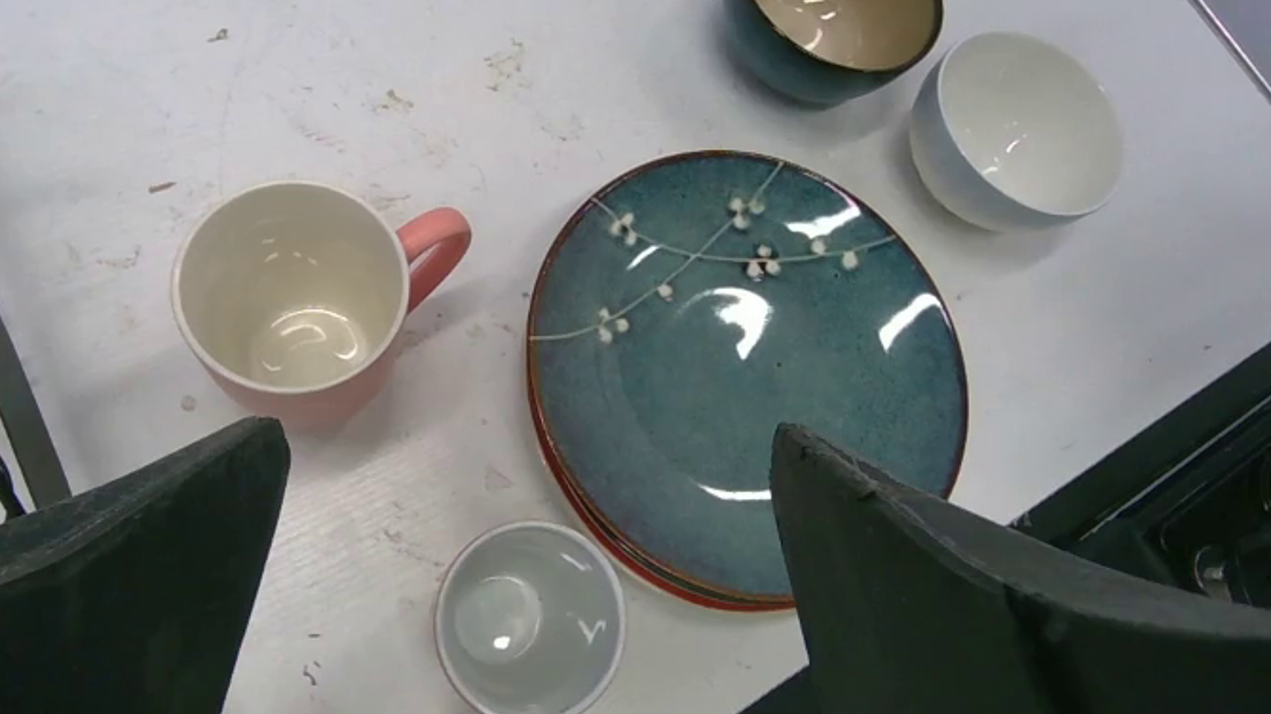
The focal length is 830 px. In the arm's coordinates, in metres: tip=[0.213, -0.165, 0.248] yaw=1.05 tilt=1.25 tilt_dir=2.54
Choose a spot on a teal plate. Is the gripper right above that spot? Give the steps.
Teal plate: at (739, 314)
Spot straight below the gripper: (422, 560)
Offset right in the picture ≈ 0.143 m
Offset up in the picture ≈ 0.117 m
Picture right, in the arm's axes = (cos(yaw), sin(yaw)) = (cos(1.05), sin(1.05)) = (0.498, 0.867)
Picture up, in the arm's axes = (-sin(yaw), cos(yaw)) = (-0.867, 0.498)
Move = offset right · picture right + offset up · picture up = 0.143 · (0.498, 0.867) + 0.117 · (-0.867, 0.498) = (-0.030, 0.182) m
New position = tip + move = (0.213, -0.165) + (-0.030, 0.182) = (0.183, 0.017) m
Distance to move = √((-0.030)² + 0.182²) = 0.184 m
Lined up (within 0.02 m)? 0.184 ≥ 0.02, so no
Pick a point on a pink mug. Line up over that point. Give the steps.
Pink mug: at (299, 280)
Spot straight below the gripper: (422, 560)
Offset right in the picture ≈ -0.063 m
Offset up in the picture ≈ 0.109 m
Picture right, in the arm's axes = (cos(yaw), sin(yaw)) = (cos(1.05), sin(1.05)) = (0.498, 0.867)
Picture up, in the arm's axes = (-sin(yaw), cos(yaw)) = (-0.867, 0.498)
Move = offset right · picture right + offset up · picture up = -0.063 · (0.498, 0.867) + 0.109 · (-0.867, 0.498) = (-0.126, 0.000) m
New position = tip + move = (0.213, -0.165) + (-0.126, 0.000) = (0.087, -0.165) m
Distance to move = √((-0.126)² + 0.000²) = 0.126 m
Lined up already (within 0.02 m)? 0.126 ≥ 0.02, so no
